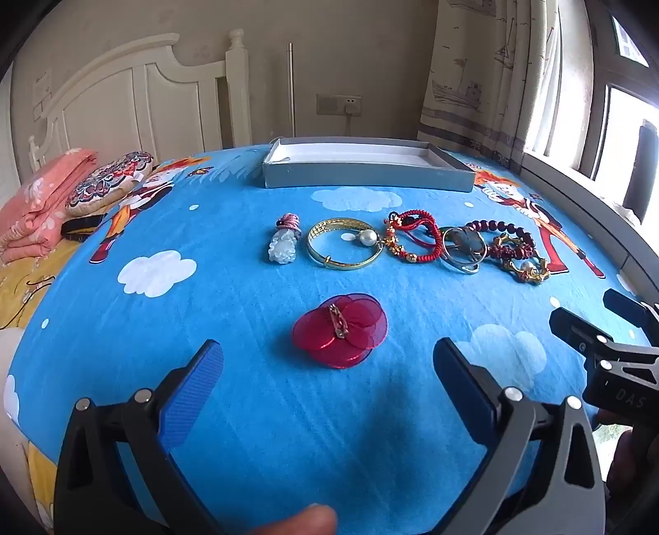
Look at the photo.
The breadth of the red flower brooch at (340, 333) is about 4.4 cm.
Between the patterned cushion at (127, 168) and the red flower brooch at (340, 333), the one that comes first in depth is the red flower brooch.
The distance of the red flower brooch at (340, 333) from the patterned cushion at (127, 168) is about 84.9 cm.
